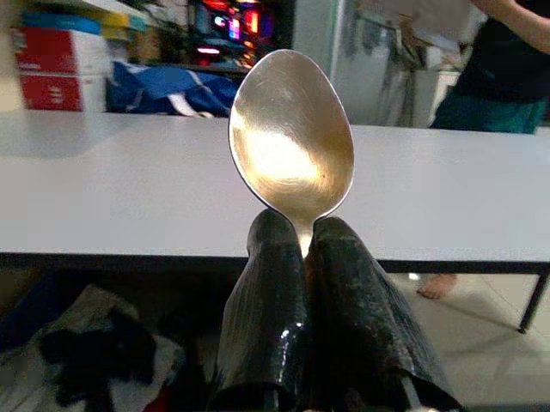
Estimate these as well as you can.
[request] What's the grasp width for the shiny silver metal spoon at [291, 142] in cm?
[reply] 5.2 centimetres
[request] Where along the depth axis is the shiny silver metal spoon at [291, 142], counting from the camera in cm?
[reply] 12.0 centimetres
